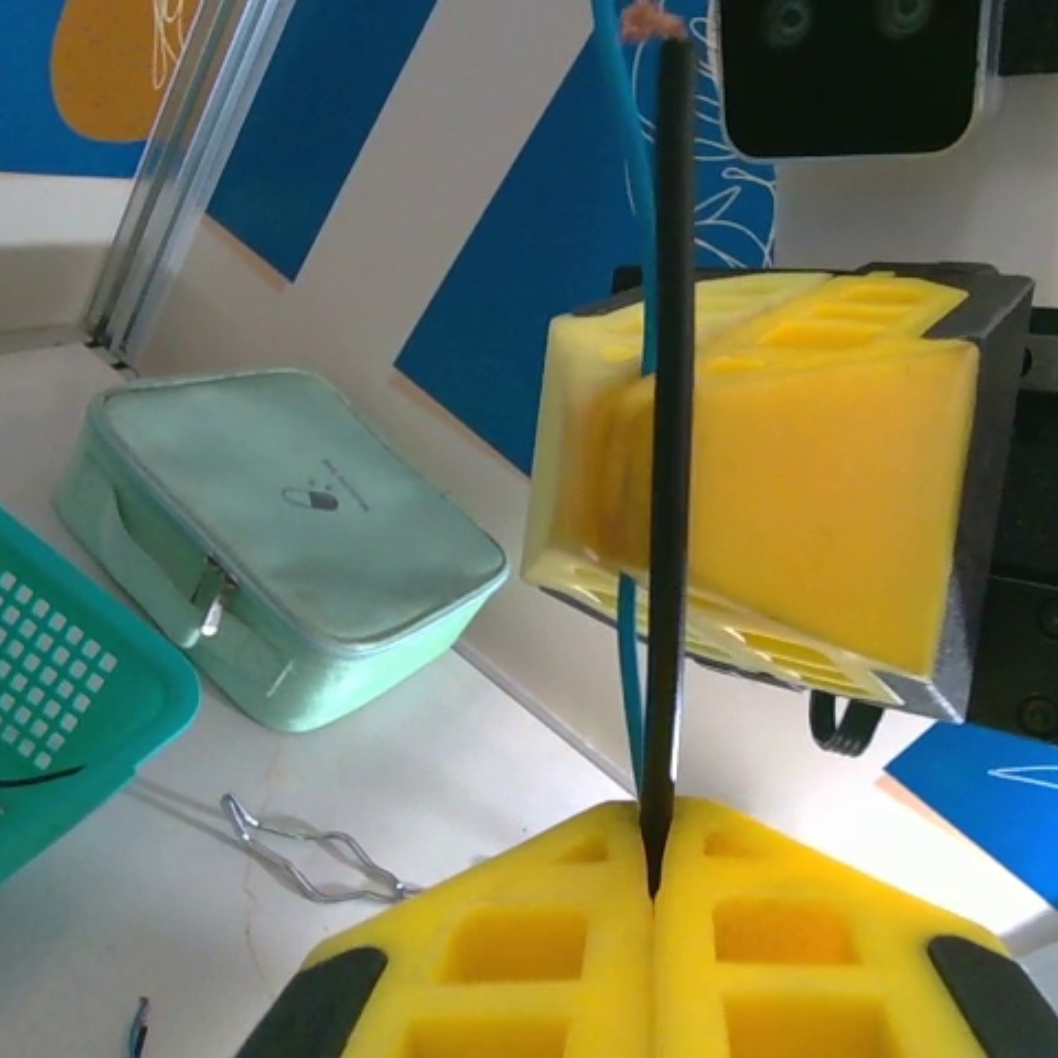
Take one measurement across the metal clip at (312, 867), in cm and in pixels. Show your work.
Real span ≈ 3.8 cm
Endpoints: (304, 893), (324, 832)
Span in pixels = sqrt((324 - 304)^2 + (893 - 832)^2) = 64 px
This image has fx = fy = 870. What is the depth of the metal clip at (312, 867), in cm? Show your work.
Depth = focal length * real span / span in pixels = 870 * 3.8 / 64 = 51.7 cm
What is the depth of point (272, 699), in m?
0.537
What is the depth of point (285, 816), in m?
0.512
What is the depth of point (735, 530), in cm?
7.5
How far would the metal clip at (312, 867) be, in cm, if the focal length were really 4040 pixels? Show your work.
Depth = focal length * real span / span in pixels = 4040 * 3.8 / 64 = 239.9 cm
